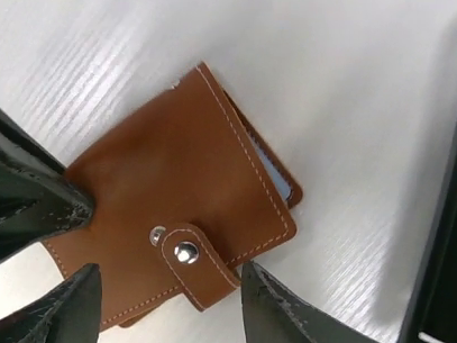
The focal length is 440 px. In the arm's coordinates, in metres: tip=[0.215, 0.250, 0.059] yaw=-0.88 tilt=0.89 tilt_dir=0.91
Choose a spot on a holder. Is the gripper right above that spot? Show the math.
Holder: at (172, 198)
Going straight down, the gripper lands at: (191, 262)
Error right in the picture ≈ -0.010 m
Error up in the picture ≈ 0.025 m
Picture right, in the arm's axes = (cos(yaw), sin(yaw)) = (cos(-0.88), sin(-0.88)) = (0.637, -0.771)
Picture up, in the arm's axes = (-sin(yaw), cos(yaw)) = (0.771, 0.637)
Move = error right * picture right + error up * picture up = -0.010 * (0.637, -0.771) + 0.025 * (0.771, 0.637) = (0.013, 0.024) m
Goal = tip + move = (0.215, 0.250) + (0.013, 0.024) = (0.228, 0.274) m
Length of the move = sqrt(0.013^2 + 0.024^2) = 0.027 m
Lined up (within 0.02 m)? 0.027 >= 0.02, so no
